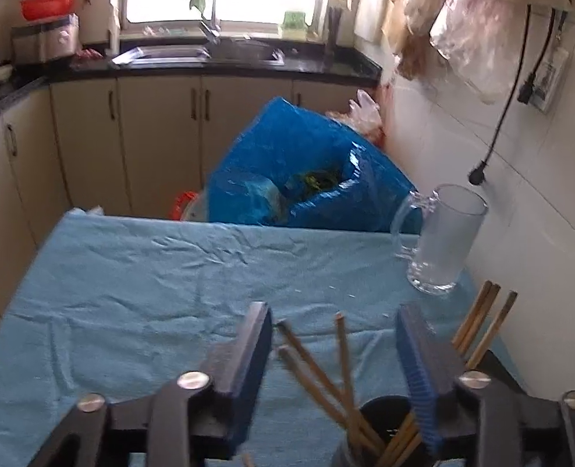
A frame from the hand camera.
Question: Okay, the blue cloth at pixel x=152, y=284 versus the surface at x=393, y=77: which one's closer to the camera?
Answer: blue cloth at pixel x=152, y=284

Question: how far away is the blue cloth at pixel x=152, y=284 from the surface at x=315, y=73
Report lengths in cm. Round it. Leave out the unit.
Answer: 114

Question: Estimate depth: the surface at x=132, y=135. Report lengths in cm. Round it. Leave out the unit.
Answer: 142

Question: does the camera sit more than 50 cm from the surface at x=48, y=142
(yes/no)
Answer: yes

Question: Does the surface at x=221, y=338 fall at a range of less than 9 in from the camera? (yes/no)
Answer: no

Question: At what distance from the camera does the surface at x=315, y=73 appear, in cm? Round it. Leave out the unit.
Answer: 132

